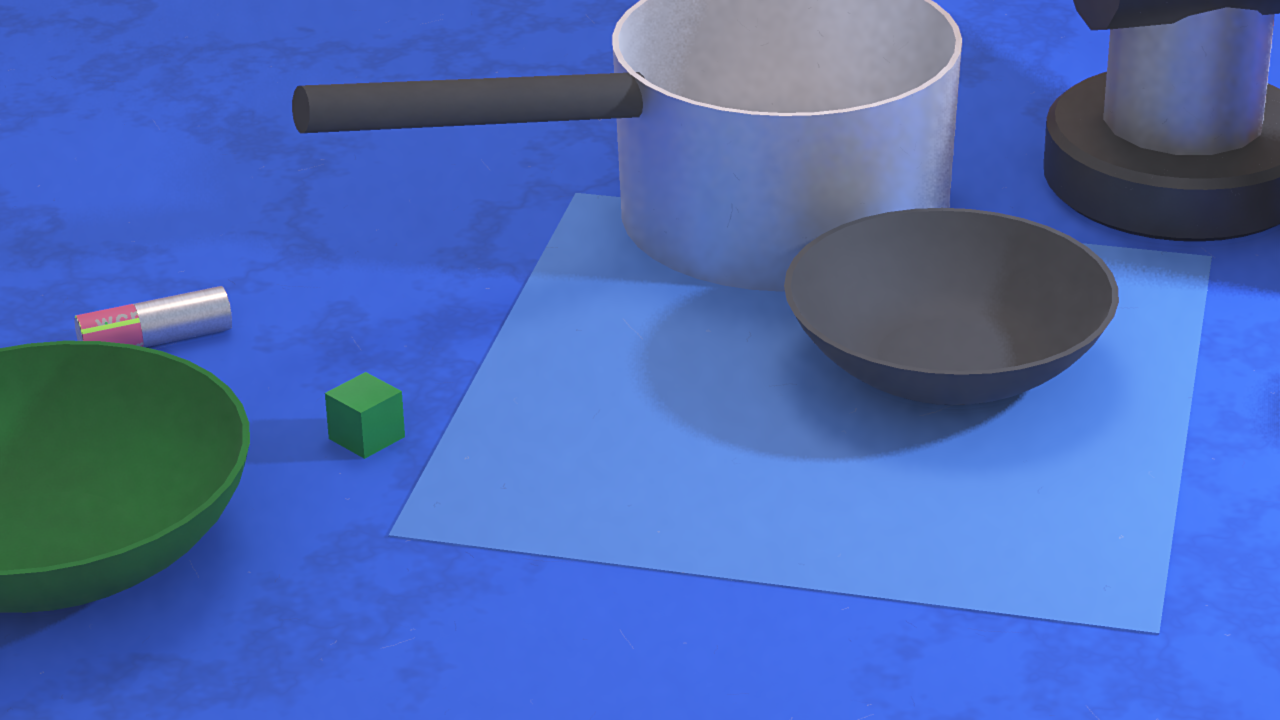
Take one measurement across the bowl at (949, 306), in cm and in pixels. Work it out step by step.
Actual size ≈ 14.6 cm
Edges: (790, 306), (1117, 306)
Size in the image = 1117 - 790 = 327 px
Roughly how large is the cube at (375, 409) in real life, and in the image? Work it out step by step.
Actual size ≈ 3.8 cm
Edges: (328, 434), (401, 396)
Size in the image = √((401 - 328)² + (434 - 396)²) = 82 px
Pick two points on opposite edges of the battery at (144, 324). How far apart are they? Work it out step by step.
Actual size ≈ 7.2 cm
Edges: (77, 338), (230, 307)
Size in the image = √((230 - 77)² + (338 - 307)²) = 156 px
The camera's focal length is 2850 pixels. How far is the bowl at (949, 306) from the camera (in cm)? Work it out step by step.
Distance from the camera = focal length × actual size / size in the image = 2850 × 14.6 / 327 = 127.2 cm
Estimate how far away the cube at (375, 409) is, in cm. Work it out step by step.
Distance from the camera = focal length × actual size / size in the image = 2850 × 3.8 / 82 = 132.1 cm
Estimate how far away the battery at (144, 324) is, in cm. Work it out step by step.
Distance from the camera = focal length × actual size / size in the image = 2850 × 7.2 / 156 = 131.5 cm
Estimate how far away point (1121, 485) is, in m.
1.219
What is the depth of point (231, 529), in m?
1.203
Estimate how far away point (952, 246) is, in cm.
134.8
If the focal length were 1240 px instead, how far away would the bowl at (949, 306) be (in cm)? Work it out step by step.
Distance from the camera = focal length × actual size / size in the image = 1240 × 14.6 / 327 = 55.4 cm
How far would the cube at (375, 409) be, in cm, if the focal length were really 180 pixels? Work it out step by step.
Distance from the camera = focal length × actual size / size in the image = 180 × 3.8 / 82 = 8.3 cm
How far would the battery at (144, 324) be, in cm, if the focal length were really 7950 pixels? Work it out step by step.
Distance from the camera = focal length × actual size / size in the image = 7950 × 7.2 / 156 = 366.9 cm
